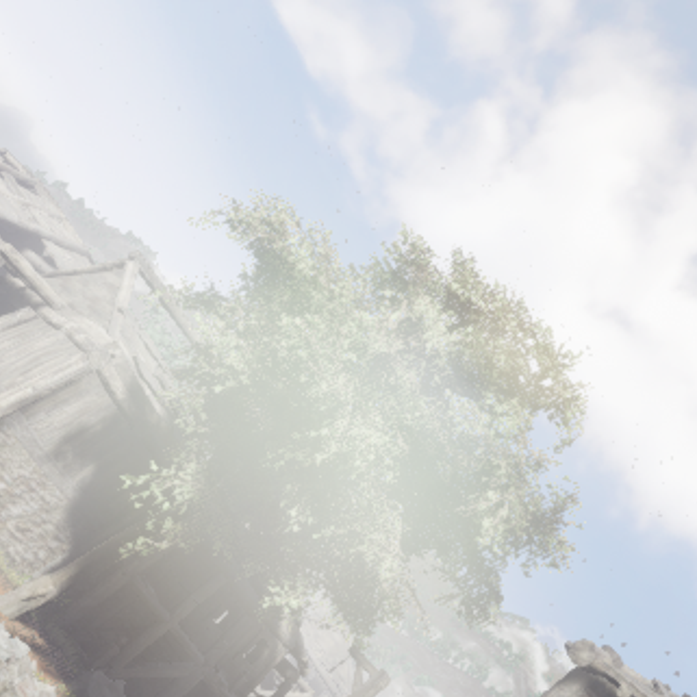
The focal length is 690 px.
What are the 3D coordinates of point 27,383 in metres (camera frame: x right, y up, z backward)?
(-7.96, -0.99, -19.87)

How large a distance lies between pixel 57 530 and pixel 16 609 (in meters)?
5.42

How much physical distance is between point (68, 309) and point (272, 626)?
1352 centimetres

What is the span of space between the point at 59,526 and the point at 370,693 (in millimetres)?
10483

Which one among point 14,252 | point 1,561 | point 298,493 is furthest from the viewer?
point 14,252

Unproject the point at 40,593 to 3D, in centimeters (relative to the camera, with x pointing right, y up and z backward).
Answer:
(-638, -535, -1632)

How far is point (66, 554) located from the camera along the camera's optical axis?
21743mm

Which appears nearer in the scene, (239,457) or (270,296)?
(239,457)

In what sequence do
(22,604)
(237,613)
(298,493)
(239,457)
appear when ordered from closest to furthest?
(298,493), (239,457), (22,604), (237,613)

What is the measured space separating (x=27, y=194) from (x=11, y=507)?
1909cm

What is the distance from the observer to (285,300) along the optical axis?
15.4m

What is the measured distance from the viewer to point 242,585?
22.8 metres

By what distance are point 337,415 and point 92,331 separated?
529 inches

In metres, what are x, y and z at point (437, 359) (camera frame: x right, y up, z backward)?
(2.26, -0.30, -16.62)

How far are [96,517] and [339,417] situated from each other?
45.0 ft

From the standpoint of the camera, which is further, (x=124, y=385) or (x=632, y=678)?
(x=124, y=385)

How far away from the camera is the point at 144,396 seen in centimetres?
2189

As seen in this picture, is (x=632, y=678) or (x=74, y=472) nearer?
(x=632, y=678)

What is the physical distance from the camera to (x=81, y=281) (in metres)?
25.9

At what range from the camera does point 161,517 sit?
16.3 meters

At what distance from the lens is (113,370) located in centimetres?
2117

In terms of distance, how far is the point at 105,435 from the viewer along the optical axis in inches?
847

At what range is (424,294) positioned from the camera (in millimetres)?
17736
